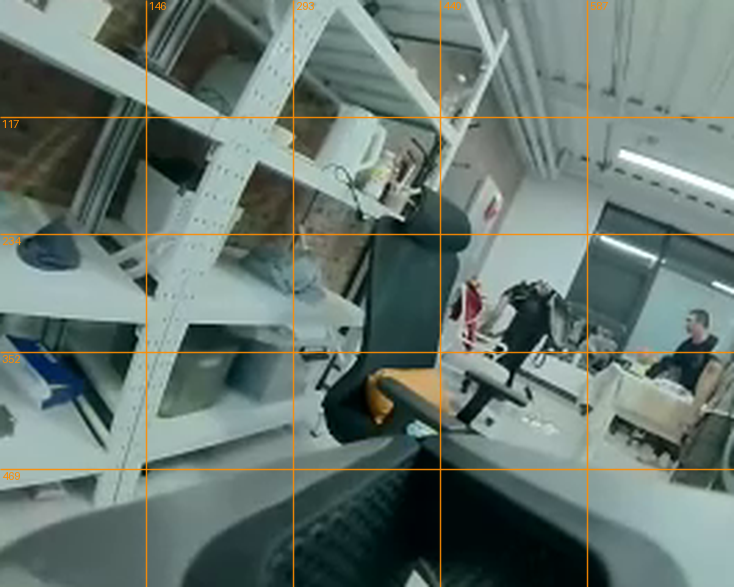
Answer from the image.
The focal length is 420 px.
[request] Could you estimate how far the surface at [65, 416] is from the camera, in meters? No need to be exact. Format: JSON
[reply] {"estimate_m": 0.9}
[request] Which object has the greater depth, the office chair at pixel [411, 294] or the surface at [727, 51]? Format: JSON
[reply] {"estimate": "surface at [727, 51]"}
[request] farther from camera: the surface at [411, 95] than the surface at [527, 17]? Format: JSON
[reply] {"estimate": false}
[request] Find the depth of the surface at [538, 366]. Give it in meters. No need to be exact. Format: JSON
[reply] {"estimate_m": 4.8}
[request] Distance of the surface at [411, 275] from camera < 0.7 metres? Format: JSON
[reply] {"estimate": false}
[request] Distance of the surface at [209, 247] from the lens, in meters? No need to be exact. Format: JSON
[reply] {"estimate_m": 0.9}
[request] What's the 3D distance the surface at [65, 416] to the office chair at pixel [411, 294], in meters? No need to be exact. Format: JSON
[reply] {"estimate_m": 1.0}
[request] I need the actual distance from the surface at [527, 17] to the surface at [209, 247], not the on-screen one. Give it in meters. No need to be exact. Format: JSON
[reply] {"estimate_m": 2.9}
